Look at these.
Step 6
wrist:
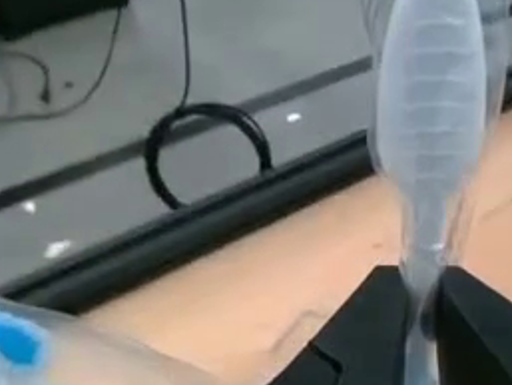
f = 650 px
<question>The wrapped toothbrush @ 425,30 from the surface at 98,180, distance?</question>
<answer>164 centimeters.</answer>
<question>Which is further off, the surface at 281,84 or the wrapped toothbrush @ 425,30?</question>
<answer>The surface at 281,84.</answer>
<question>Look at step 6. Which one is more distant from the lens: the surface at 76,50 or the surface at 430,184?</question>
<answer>The surface at 76,50.</answer>
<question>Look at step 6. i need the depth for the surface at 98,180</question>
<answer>167 centimeters.</answer>
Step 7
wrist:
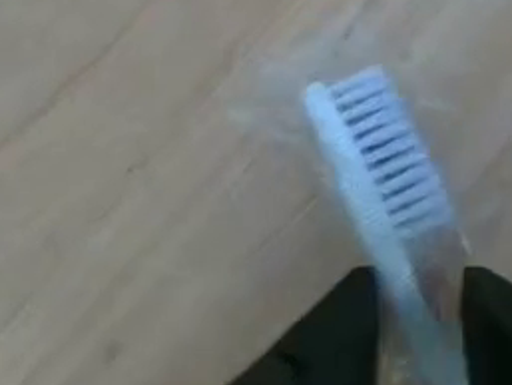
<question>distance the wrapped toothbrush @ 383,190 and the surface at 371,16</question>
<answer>3 centimeters.</answer>
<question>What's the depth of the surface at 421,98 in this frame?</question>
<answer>11 centimeters.</answer>
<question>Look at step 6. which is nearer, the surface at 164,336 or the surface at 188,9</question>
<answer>The surface at 164,336.</answer>
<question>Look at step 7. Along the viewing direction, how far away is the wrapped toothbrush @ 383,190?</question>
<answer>11 centimeters.</answer>
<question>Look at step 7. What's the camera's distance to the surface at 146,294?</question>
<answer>11 centimeters.</answer>
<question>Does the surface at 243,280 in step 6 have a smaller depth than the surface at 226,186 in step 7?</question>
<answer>No.</answer>
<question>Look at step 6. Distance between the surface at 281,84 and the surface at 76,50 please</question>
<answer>68 centimeters.</answer>
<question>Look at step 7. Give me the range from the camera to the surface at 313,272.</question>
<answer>11 centimeters.</answer>
